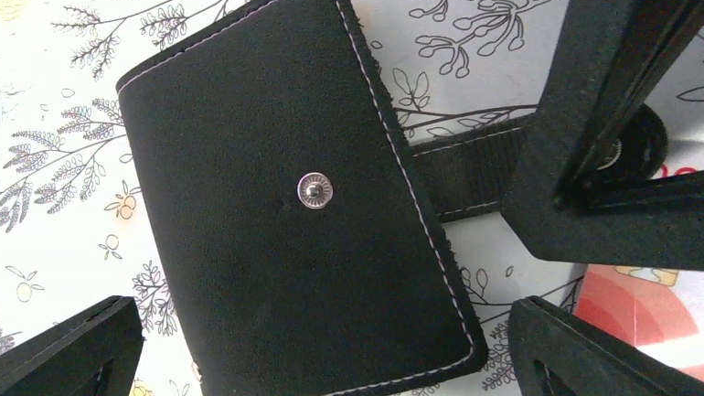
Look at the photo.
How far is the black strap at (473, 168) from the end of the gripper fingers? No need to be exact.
2 inches
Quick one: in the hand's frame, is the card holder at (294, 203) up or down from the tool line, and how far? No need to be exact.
1 inch up
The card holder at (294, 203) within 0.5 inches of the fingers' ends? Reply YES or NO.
NO
